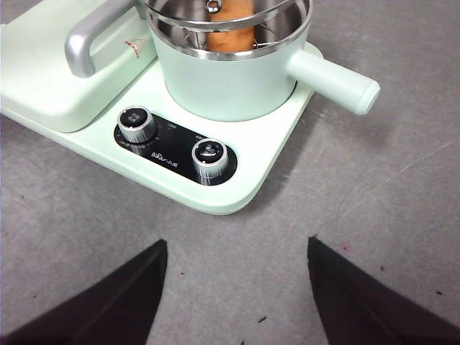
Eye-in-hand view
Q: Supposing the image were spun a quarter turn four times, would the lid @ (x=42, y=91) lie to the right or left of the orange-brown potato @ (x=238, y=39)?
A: left
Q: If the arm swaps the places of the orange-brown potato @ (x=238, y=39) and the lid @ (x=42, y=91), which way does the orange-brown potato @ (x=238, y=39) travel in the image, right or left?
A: left
